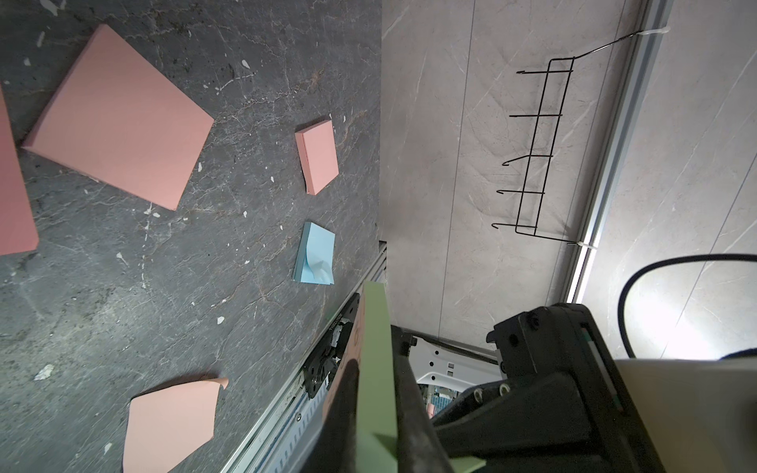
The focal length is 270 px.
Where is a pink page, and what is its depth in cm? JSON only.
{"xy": [119, 127], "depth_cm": 15.9}
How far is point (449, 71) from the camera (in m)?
0.585
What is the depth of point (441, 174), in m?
0.658
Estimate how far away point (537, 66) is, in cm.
52.8
